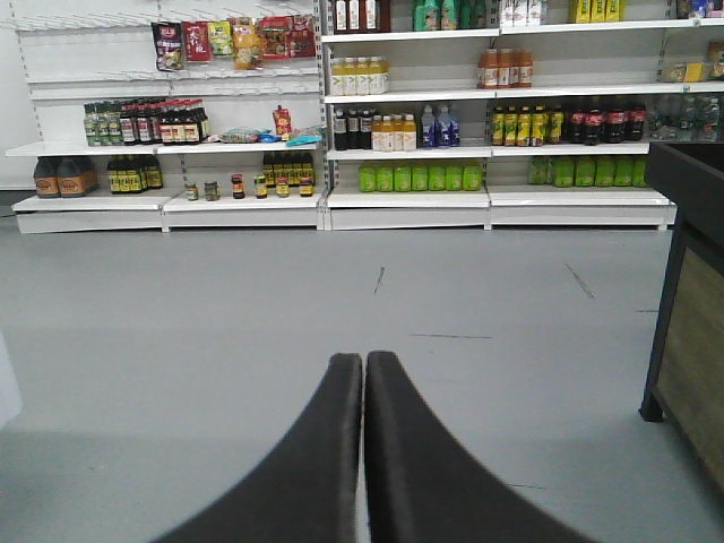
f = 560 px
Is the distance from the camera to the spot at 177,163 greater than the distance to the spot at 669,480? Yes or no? yes
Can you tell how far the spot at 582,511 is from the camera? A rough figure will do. 126 cm
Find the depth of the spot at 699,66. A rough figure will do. 280 cm
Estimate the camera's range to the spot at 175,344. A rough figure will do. 203 cm
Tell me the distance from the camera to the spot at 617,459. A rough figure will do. 141 cm
